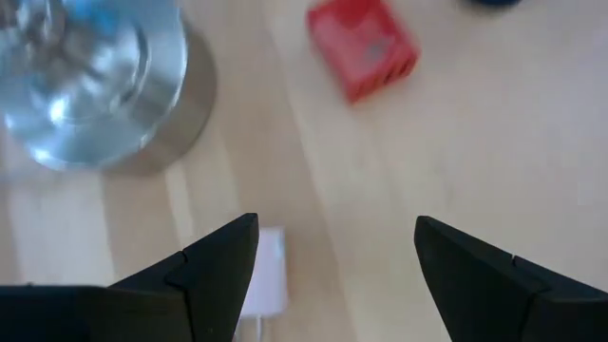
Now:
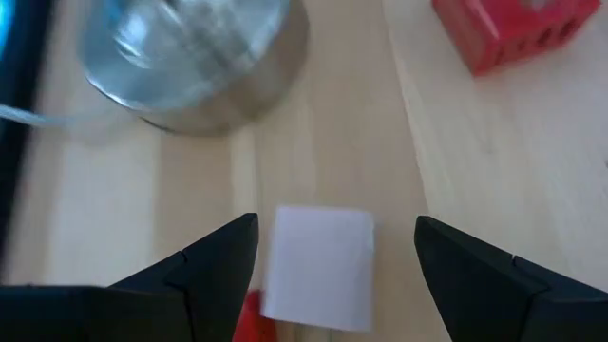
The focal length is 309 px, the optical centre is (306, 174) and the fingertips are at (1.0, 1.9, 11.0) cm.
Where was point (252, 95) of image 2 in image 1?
[176, 137]
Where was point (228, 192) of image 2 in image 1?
[170, 221]
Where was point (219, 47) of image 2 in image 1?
[141, 97]
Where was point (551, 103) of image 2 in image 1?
[403, 122]
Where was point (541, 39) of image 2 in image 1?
[388, 76]
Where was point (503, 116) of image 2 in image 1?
[372, 136]
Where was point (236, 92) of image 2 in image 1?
[164, 134]
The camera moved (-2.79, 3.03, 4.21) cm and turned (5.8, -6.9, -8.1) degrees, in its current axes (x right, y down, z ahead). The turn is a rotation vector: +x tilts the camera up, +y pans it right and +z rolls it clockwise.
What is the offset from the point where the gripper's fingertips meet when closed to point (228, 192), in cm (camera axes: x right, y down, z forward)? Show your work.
Match in image 1: (170, 221)
Lens distortion: small
Corrected for the turn = (170, 221) rotated by (-5.8, 6.9, 8.1) degrees = (203, 234)
Parallax in y = 234 − 192 = 42 px
Pixels from centre = 234 − 174 = 60 px
Depth = (focal length × move down − pixels from centre × move ahead) / parallax = (309 × 3.03 − 60 × 4.21) / 42 = (936.27 − 252.6) / 42 = 683.67 / 42 = 16.3 cm
Right of the camera = (x − centre x) × depth / focal length = (228 − 306) × 16.3 / 309 = -4.1 cm
Down from the camera = (y − centre y) × depth / focal length = (192 − 174) × 16.3 / 309 = 0.9 cm
Offset = (right, down, depth) − fingertips = (-4.1, 0.9, 16.3) − (1.0, 1.9, 11.0) = (-5.1, -1.0, 5.3) cm
Between the fingers? no
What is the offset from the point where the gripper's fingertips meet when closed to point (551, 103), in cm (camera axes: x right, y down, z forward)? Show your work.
Match in image 1: (403, 122)
Lens distortion: small
Corrected for the turn = (403, 122) rotated by (-5.8, 6.9, 8.1) degrees = (449, 169)
Parallax in x = 449 − 551 = -102 px
Pixels from centre = 449 − 306 = 143 px
Depth = (focal length × move right − pixels from centre × move ahead) / parallax = (309 × (-2.79) − 143 × 4.21) / (-102) = (-862.11 − 602.03) / (-102) = -1464.14 / (-102) = 14.4 cm
Right of the camera ≈ 11.6 cm
Down from the camera ≈ -3.4 cm
Offset = (right, down, depth) − fingertips = (11.6, -3.4, 14.4) − (1.0, 1.9, 11.0) = (10.6, -5.3, 3.4) cm
Between the fingers? no
